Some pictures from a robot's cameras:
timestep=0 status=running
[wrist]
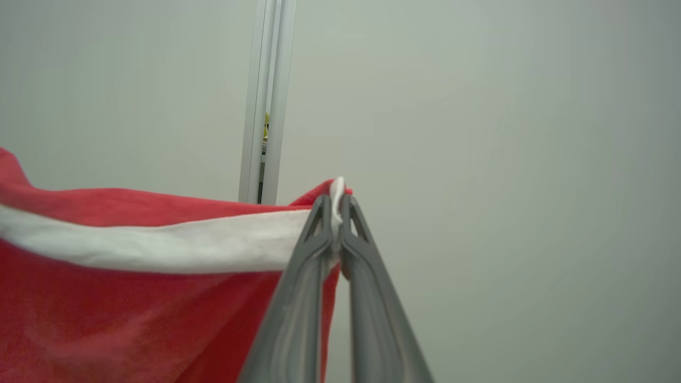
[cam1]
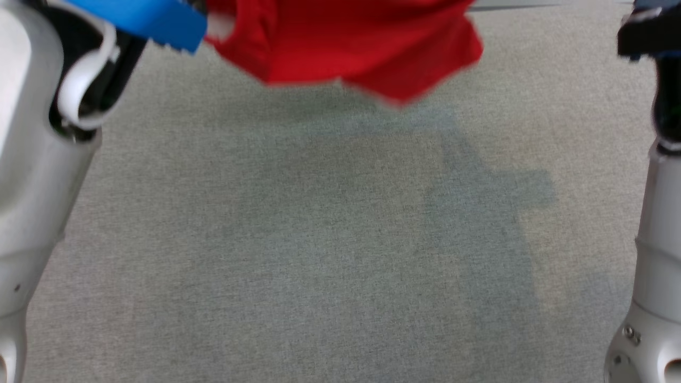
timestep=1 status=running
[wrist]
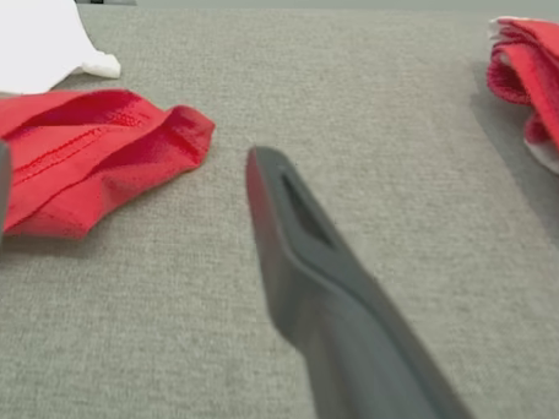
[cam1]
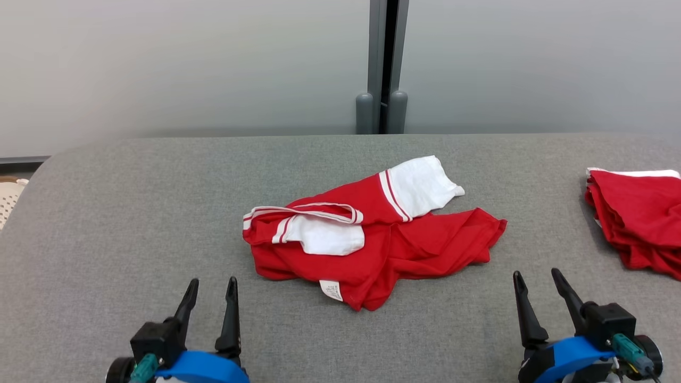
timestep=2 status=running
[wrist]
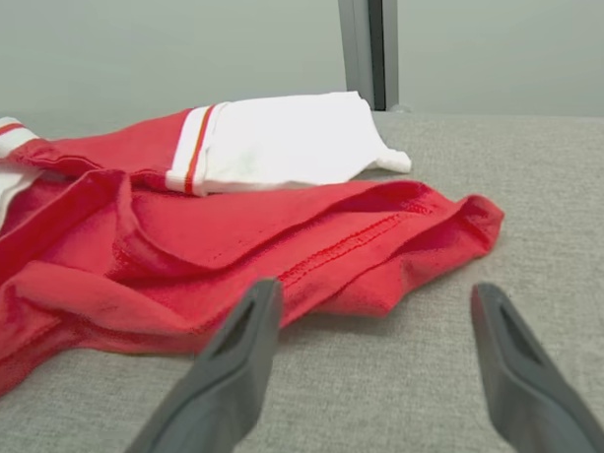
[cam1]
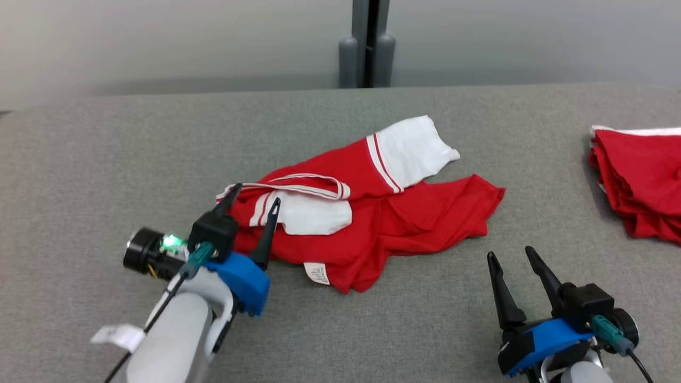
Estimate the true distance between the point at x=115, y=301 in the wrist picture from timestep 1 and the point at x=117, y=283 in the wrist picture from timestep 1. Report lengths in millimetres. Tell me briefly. It's about 7 millimetres.
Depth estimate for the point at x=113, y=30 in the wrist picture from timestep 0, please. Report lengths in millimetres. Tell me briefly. I'd estimate 524 millimetres.
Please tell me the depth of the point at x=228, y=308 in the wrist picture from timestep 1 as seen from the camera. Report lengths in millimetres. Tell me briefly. Its depth is about 194 millimetres.
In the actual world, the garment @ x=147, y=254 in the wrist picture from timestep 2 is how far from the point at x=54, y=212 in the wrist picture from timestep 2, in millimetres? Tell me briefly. Looks like 47 millimetres.
